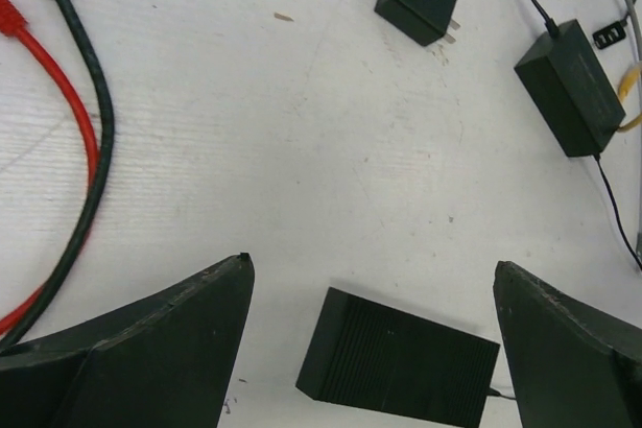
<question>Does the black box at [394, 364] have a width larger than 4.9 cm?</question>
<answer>Yes.</answer>
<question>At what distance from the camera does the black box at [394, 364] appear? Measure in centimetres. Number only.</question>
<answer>29.2</answer>
